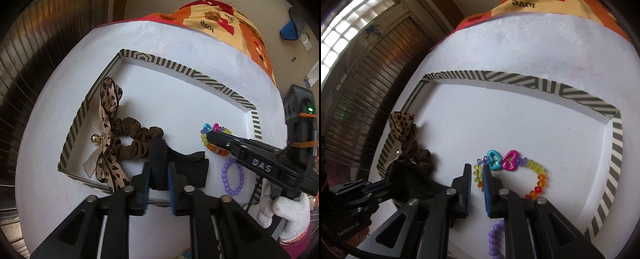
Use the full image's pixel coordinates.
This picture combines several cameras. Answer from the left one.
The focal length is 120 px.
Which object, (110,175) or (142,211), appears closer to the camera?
(142,211)

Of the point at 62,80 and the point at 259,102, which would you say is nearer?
the point at 62,80

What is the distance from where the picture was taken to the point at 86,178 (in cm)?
13.2

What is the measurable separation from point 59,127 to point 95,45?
0.686 feet

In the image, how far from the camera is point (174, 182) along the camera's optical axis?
85mm

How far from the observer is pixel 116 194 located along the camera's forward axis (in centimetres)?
6.9

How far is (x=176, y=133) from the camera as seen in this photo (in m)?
0.190

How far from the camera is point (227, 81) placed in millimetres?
257

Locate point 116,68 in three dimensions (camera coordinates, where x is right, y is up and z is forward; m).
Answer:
(-0.079, 0.119, 0.194)

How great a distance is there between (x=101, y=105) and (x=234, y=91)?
9.90 inches

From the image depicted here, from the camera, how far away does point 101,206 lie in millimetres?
62

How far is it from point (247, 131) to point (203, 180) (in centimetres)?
18.3

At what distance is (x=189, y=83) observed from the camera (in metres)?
0.232

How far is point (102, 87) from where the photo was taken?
0.124 meters

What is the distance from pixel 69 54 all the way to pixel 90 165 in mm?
266

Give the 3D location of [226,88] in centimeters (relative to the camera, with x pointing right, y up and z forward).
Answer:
(14.1, 9.6, 21.6)

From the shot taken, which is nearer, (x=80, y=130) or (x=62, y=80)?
(x=80, y=130)
